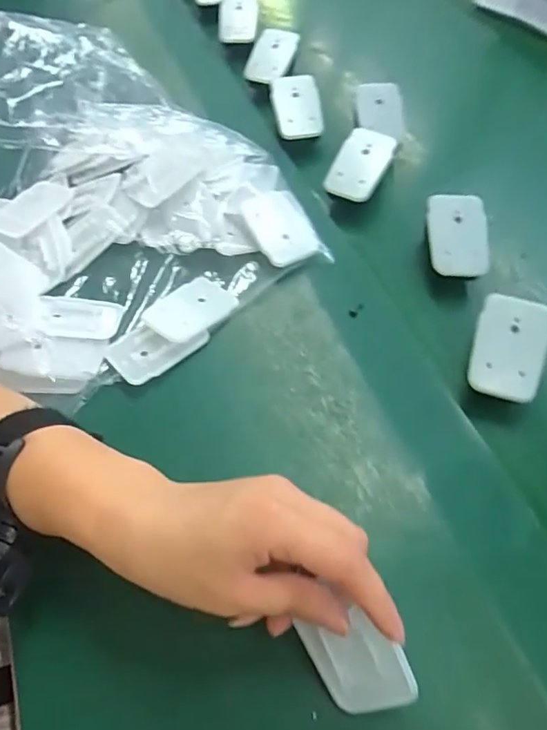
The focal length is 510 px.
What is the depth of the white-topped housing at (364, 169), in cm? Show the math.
Opposite edges: (379, 132), (342, 198)
Real size ≈ 6.6 cm
Apparent size = √((379 - 342)² + (198 - 132)²) = 76 px
Depth = focal length · real size / apparent size = 510 · 6.6 / 76 = 44.3 cm
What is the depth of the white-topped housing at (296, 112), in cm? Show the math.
Opposite edges: (296, 75), (296, 140)
Real size ≈ 6.4 cm
Apparent size = 140 - 75 = 65 px
Depth = focal length · real size / apparent size = 510 · 6.4 / 65 = 50.2 cm
